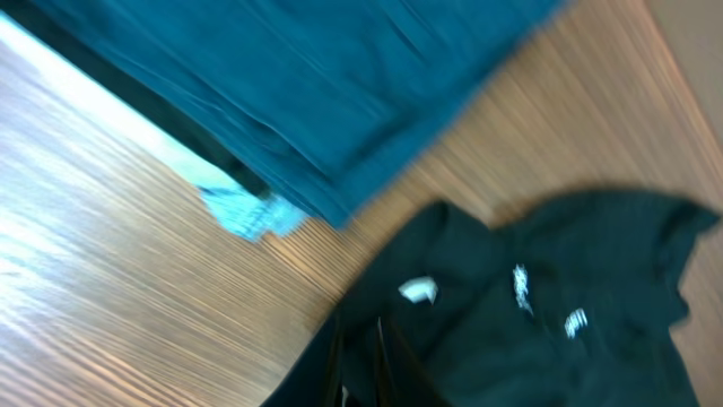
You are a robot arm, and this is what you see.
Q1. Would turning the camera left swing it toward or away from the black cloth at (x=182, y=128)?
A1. toward

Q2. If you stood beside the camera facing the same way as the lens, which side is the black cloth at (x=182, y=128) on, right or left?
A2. left

